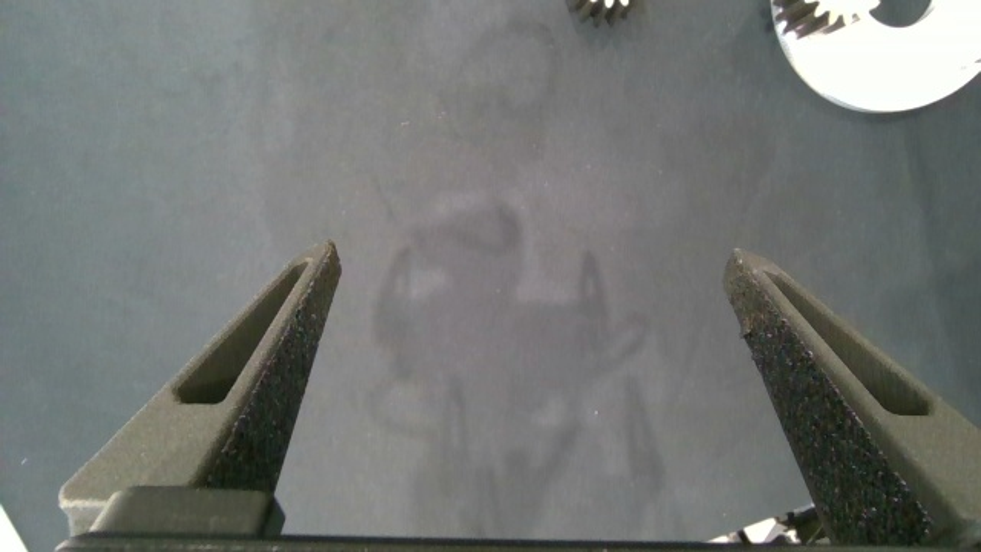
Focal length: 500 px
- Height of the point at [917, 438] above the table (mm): 220
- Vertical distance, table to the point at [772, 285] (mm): 184
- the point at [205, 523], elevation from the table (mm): 230
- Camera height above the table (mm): 285
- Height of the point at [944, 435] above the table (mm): 219
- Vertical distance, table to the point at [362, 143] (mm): 0
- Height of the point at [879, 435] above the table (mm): 219
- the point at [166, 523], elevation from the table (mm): 231
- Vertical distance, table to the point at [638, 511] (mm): 0
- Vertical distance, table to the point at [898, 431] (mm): 219
